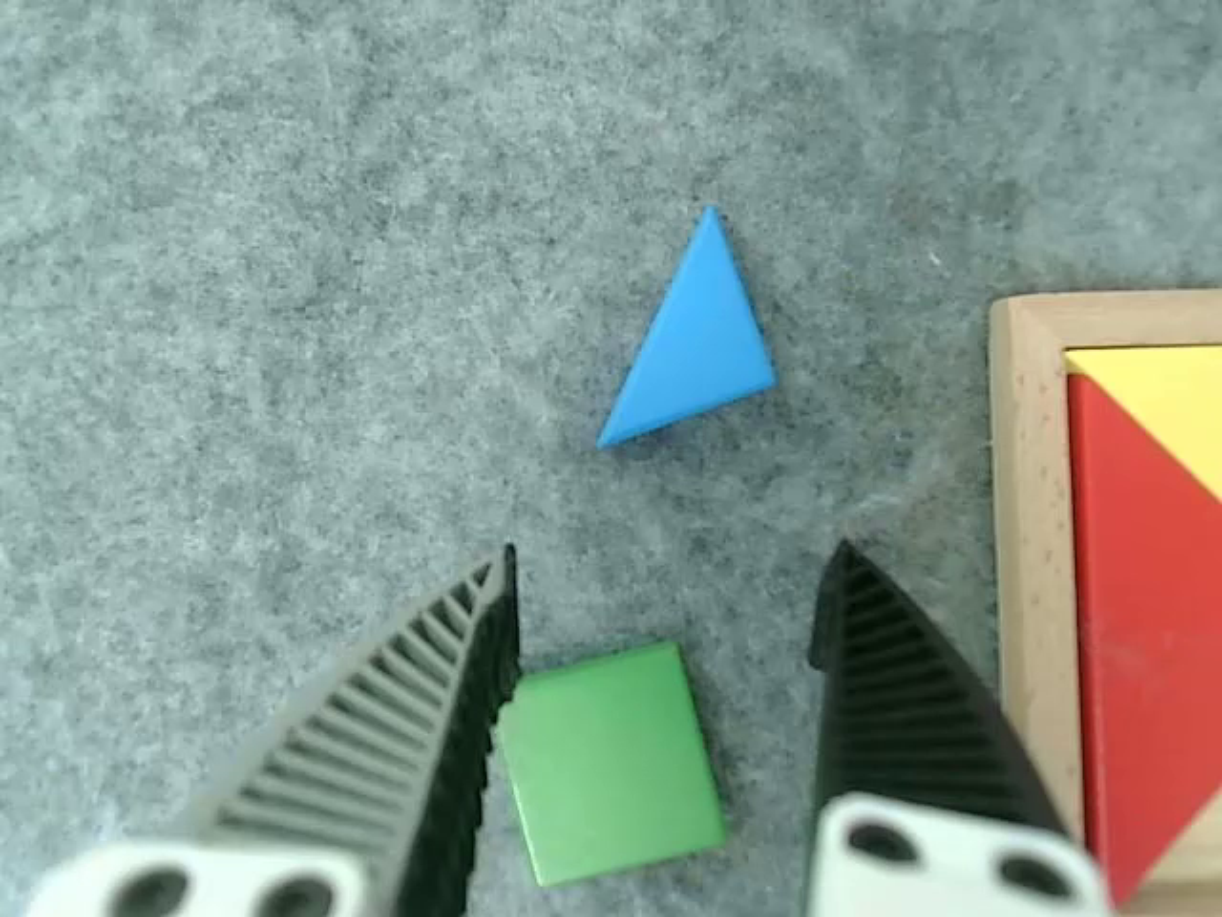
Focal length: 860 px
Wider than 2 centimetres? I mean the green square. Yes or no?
Yes.
